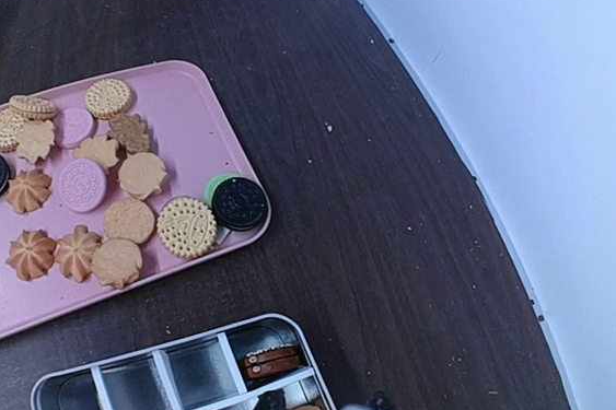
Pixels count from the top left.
Query: camera frame (x right, y up, z forward): where is the round golden cookie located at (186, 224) relative to the fingertip point, in inches?
Result: (-4.1, 1.7, 7.2)
